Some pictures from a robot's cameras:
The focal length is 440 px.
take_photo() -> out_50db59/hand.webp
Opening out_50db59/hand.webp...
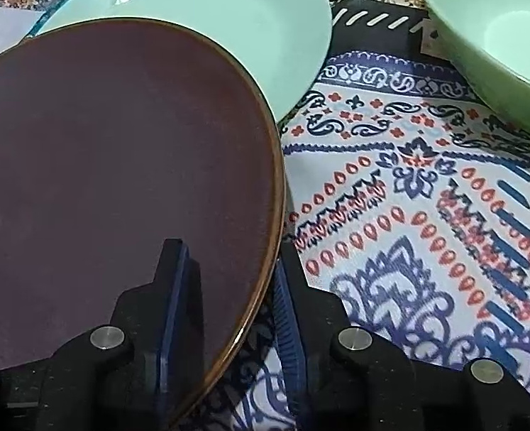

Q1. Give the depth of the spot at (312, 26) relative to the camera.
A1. That's 7.8 inches.

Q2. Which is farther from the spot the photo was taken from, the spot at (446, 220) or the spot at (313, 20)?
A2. Farther: the spot at (313, 20)

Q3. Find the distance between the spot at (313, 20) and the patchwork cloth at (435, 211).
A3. They're about 4.6 inches apart.

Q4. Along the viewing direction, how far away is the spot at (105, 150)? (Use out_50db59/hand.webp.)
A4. 6.4 inches.

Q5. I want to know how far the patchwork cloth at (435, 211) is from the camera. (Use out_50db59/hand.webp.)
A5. Close to 5.3 inches.

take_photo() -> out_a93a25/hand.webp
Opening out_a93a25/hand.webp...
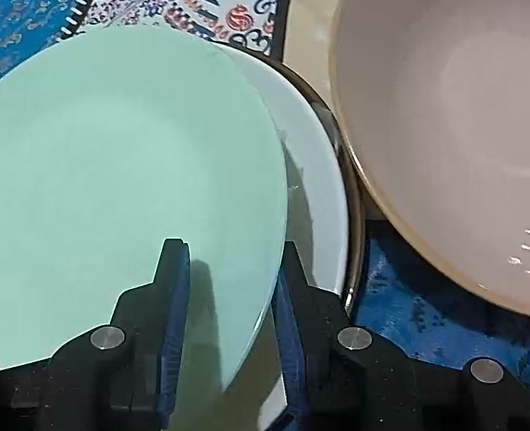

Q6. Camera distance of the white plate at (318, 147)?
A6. Estimated at 5.8 inches.

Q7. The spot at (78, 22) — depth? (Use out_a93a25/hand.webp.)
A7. About 11.2 inches from the camera.

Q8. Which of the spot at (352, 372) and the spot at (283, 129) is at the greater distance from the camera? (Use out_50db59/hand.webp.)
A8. Looks like the spot at (283, 129).

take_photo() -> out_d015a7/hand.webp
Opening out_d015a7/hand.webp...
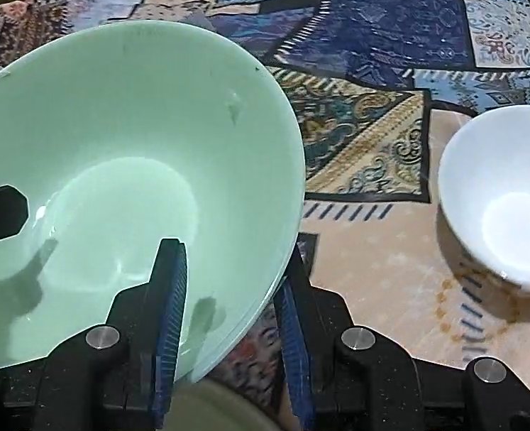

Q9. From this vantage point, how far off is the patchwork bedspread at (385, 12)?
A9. 17.4 inches, roughly.

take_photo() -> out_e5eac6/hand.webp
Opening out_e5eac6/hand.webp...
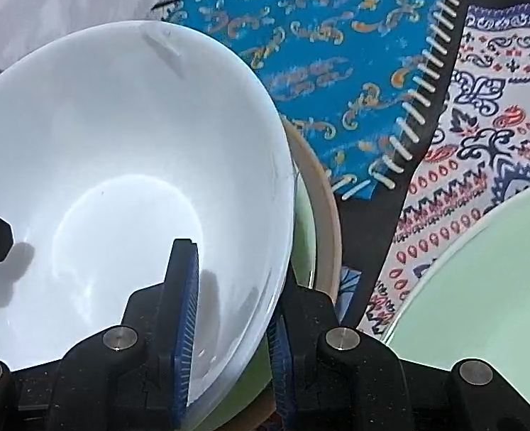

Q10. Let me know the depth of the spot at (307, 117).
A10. Close to 8.4 inches.

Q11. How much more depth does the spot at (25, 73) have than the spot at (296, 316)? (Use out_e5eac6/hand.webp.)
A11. Estimated 2.1 inches.

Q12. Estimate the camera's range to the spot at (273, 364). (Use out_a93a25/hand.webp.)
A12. It's 4.9 inches away.

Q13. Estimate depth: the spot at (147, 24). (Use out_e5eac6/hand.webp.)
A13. It's roughly 5.2 inches from the lens.

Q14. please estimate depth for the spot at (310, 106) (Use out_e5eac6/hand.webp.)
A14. 8.5 inches or so.

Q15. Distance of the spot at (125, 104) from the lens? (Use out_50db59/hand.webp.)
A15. Somewhere near 6.6 inches.

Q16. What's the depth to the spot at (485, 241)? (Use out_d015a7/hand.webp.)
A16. 10.4 inches, roughly.

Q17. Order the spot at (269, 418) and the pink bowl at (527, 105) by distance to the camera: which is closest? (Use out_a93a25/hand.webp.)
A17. The spot at (269, 418) is in front.

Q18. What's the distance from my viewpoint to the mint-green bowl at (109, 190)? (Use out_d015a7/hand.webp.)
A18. It's about 6.8 inches away.

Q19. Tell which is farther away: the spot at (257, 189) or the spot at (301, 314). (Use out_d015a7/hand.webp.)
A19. The spot at (257, 189) is deeper.

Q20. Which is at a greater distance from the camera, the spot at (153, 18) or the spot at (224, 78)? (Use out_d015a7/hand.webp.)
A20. The spot at (153, 18) is further away.

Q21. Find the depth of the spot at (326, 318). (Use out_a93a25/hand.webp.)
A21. Somewhere near 3.6 inches.

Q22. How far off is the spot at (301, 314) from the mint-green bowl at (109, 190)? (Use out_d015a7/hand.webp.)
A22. I get 4.4 inches.

